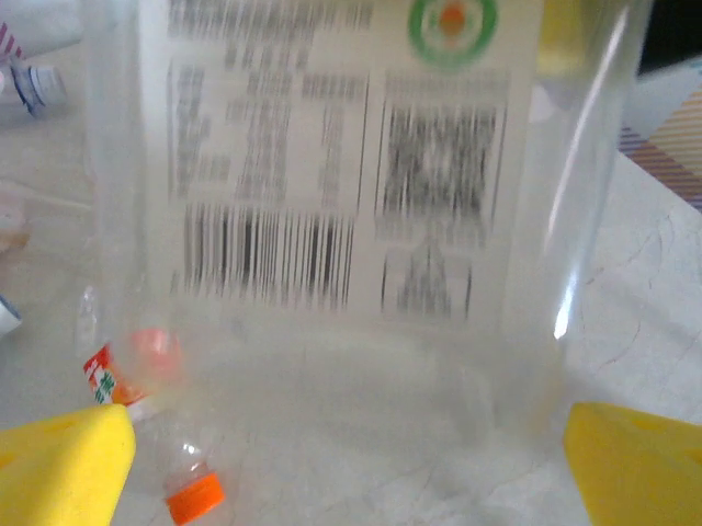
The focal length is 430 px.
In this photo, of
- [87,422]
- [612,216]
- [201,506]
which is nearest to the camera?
[87,422]

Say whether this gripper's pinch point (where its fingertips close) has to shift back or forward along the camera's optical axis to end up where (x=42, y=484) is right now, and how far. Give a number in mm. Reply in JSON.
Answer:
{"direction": "back", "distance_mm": 26}

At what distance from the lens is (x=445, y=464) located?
30.0 cm

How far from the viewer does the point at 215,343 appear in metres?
0.32

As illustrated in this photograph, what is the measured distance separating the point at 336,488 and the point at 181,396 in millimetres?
123

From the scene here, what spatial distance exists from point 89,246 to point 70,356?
0.09 meters

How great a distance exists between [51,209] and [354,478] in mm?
323

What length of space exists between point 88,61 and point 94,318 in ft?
0.97

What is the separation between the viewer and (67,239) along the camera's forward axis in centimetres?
34.6

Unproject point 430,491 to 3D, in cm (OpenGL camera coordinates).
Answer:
(5.8, -15.4, -29.0)

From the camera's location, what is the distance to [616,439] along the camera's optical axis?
7.7 centimetres

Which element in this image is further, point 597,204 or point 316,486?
point 597,204

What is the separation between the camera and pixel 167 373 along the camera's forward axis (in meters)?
0.31

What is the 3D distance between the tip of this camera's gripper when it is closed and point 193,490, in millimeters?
202

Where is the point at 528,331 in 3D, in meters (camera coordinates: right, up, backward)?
(0.154, -0.056, -0.360)

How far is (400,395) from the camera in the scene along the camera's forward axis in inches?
12.61

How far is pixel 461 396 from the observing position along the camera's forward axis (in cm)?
32.6

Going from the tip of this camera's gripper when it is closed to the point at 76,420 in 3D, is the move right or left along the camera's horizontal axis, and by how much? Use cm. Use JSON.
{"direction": "left", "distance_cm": 5.2}

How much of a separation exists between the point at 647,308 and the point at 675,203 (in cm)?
15.5

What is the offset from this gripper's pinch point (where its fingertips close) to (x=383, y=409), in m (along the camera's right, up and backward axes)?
(0.027, -0.071, -0.221)

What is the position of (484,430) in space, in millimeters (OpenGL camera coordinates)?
(103, -122, -315)

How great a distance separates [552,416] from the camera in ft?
1.07

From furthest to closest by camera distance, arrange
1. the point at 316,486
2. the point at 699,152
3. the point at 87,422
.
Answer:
1. the point at 699,152
2. the point at 316,486
3. the point at 87,422

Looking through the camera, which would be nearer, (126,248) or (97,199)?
(126,248)

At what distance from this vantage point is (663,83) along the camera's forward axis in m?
0.49

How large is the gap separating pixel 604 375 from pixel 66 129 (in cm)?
52.5
